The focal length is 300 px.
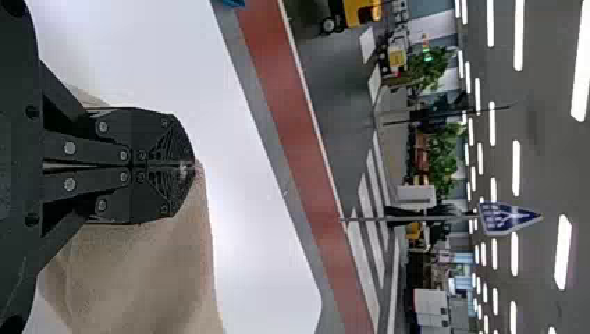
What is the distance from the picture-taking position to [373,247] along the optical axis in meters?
5.448

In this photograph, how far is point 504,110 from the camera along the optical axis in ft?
22.098

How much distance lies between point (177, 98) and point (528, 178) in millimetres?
6872

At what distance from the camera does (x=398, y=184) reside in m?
9.253

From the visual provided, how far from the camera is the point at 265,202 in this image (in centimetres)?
70.5

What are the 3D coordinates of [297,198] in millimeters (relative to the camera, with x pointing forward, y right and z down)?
(2746, 17, 296)

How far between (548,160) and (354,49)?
365.8 centimetres

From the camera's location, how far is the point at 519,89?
18.190ft

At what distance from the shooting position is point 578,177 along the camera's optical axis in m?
3.625

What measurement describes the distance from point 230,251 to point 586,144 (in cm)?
441.1

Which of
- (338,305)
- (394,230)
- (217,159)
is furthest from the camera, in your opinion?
(394,230)

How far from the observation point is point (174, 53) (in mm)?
509

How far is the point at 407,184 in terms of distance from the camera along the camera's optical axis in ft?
31.906

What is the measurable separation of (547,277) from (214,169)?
21.648ft

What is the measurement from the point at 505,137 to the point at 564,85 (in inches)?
139.49

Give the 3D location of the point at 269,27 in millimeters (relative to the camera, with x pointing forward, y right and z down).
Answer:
(2629, -227, -1215)

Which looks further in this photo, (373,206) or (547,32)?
(373,206)

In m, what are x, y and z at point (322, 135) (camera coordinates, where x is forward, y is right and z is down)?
(3.600, 0.320, -0.359)

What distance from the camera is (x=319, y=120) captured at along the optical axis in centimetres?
355.4

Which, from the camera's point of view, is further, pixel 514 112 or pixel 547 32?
pixel 514 112

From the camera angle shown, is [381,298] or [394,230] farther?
[394,230]

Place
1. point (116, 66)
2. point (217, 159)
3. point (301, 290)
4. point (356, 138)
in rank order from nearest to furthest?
point (116, 66) → point (217, 159) → point (301, 290) → point (356, 138)

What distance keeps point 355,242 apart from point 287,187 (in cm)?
226.8
